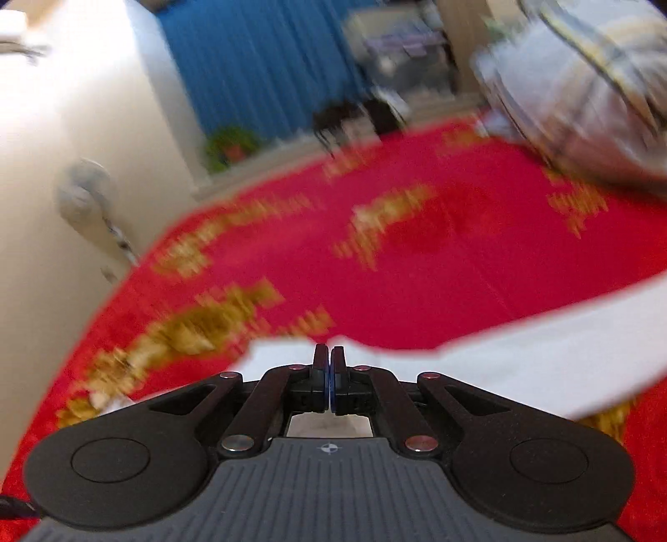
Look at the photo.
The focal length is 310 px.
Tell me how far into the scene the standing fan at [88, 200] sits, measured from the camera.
around 142.5 cm
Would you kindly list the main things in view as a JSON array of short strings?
["black gripper", "red floral bed cover", "white cloth", "plaid bundled bedding", "fan", "green plant", "blue curtain", "white wall"]
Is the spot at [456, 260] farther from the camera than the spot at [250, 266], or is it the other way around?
the spot at [250, 266]
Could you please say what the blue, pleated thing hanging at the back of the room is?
A curtain.
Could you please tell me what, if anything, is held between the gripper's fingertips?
Nothing that can be seen.
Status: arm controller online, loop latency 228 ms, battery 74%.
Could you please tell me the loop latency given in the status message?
The loop latency is 228 ms.
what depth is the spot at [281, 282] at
around 55.0 cm
